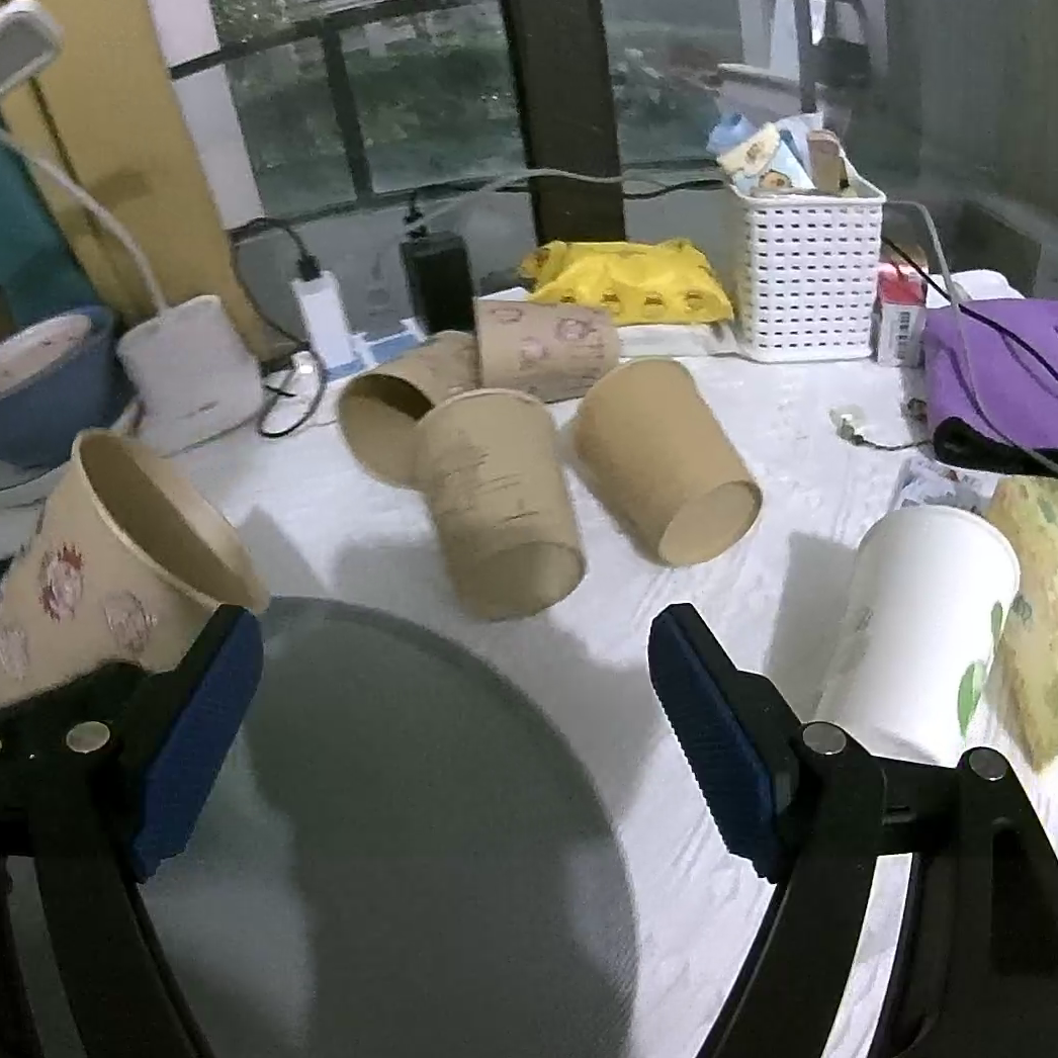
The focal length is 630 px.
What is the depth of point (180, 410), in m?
0.452
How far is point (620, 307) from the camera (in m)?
0.395
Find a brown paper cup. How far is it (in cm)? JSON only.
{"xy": [651, 445], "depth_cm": 26.0}
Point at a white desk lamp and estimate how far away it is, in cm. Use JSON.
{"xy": [196, 377], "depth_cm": 45.2}
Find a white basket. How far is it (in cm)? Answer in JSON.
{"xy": [803, 254], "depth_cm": 33.5}
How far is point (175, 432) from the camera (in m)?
0.438
